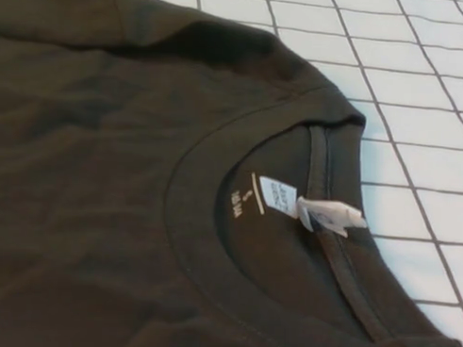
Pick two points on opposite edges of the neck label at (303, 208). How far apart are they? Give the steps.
Real span ≈ 4.7 cm
Opposite edges: (261, 194), (360, 228)
Apparent span = sqrt((360 - 261)^2 + (228 - 194)^2) = 105 px
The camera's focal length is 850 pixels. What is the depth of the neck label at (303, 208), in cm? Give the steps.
Distance from the camera = focal length * real span / apparent span = 850 * 4.7 / 105 = 38.0 cm
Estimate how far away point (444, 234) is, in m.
0.411
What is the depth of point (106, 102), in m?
0.441
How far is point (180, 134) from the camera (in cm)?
42.6
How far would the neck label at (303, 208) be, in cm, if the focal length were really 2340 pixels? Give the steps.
Distance from the camera = focal length * real span / apparent span = 2340 * 4.7 / 105 = 104.7 cm
